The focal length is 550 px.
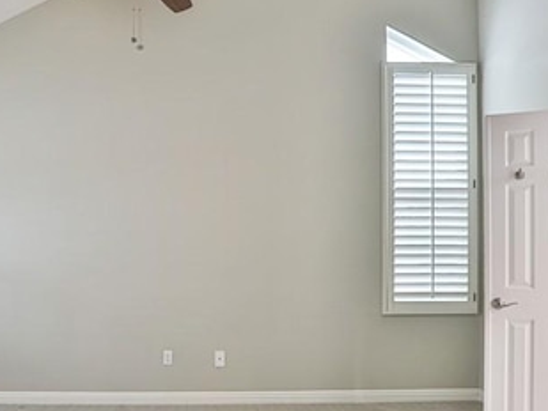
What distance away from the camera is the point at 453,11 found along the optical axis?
5.15 metres

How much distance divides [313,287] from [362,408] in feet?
3.48

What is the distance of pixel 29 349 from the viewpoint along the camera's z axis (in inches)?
171

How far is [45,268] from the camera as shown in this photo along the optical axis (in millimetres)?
4424

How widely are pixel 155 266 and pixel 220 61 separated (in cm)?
184

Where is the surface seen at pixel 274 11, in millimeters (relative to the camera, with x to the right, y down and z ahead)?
(-30, -1632, 4868)

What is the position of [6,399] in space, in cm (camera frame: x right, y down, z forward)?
(-227, 164, 426)

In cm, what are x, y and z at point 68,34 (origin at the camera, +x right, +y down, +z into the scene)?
(-176, -145, 462)

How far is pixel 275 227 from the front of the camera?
4.71 meters

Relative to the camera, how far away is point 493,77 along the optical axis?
4889 millimetres

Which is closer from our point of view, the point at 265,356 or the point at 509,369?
the point at 509,369

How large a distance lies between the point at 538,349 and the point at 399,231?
1.48 metres

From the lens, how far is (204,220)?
4628 millimetres

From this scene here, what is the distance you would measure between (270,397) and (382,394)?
953 millimetres

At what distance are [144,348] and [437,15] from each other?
3819 millimetres

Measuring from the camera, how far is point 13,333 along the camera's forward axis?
4337 mm

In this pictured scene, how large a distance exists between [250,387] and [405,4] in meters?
3.54

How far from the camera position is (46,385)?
4336mm

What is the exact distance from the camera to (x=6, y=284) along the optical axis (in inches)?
172
